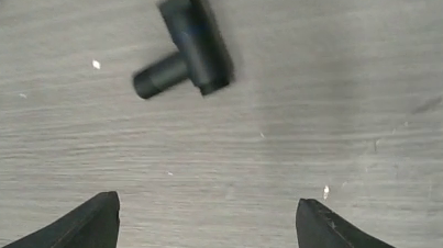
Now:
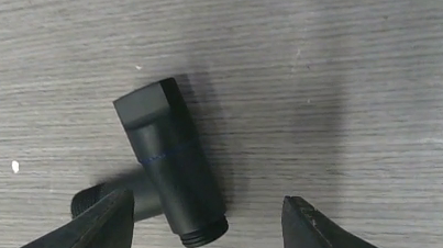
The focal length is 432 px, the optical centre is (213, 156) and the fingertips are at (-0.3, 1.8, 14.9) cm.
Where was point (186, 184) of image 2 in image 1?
[201, 52]
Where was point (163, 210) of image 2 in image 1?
[188, 72]
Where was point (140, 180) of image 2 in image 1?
[173, 58]
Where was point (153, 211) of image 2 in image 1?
[182, 75]
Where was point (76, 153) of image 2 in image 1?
[135, 50]
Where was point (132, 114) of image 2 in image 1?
[169, 10]
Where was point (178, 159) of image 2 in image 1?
[197, 36]
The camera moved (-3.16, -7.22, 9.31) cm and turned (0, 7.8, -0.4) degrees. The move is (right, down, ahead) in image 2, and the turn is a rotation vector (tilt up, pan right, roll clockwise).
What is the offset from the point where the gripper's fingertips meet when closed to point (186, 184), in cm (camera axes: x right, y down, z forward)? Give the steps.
Same point in image 1: (201, 52)
Lens distortion: small
Without the rotation = (201, 52) rotated by (0, -7.8, 0.4) degrees = (142, 50)
Shift in y = 50 − 184 = -134 px
Pixels from centre = 50 − 156 = -106 px
Depth = (focal length × move down − pixels from centre × move ahead) / shift = (432 × (-7.22) − (-106) × 9.31) / (-134) = (-3119.04 − (-986.86)) / (-134) = -2132.18 / (-134) = 15.9 cm
Right of the camera = (x − centre x) × depth / focal length = (186 − 213) × 15.9 / 432 = -1.0 cm
Down from the camera = (y − centre y) × depth / focal length = (184 − 156) × 15.9 / 432 = 1.0 cm
From the fingertips = (right, down, depth) − fingertips = (-1.0, 1.0, 15.9) − (-0.3, 1.8, 14.9) = (-0.7, -0.8, 1.0) cm
Would the fingertips close on that exact spot? maybe
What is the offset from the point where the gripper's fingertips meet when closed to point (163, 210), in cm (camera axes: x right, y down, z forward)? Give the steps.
Same point in image 1: (188, 72)
Lens distortion: small
Without the rotation = (188, 72) rotated by (0, -7.8, 0.4) degrees = (129, 70)
Shift in y = 70 − 210 = -140 px
Pixels from centre = 70 − 156 = -86 px
Depth = (focal length × move down − pixels from centre × move ahead) / shift = (432 × (-7.22) − (-86) × 9.31) / (-140) = (-3119.04 − (-800.66)) / (-140) = -2318.38 / (-140) = 16.6 cm
Right of the camera = (x − centre x) × depth / focal length = (163 − 213) × 16.6 / 432 = -1.9 cm
Down from the camera = (y − centre y) × depth / focal length = (210 − 156) × 16.6 / 432 = 2.1 cm
From the fingertips = (right, down, depth) − fingertips = (-1.9, 2.1, 16.6) − (-0.3, 1.8, 14.9) = (-1.6, 0.3, 1.7) cm
Would the fingertips close on that exact spot? maybe
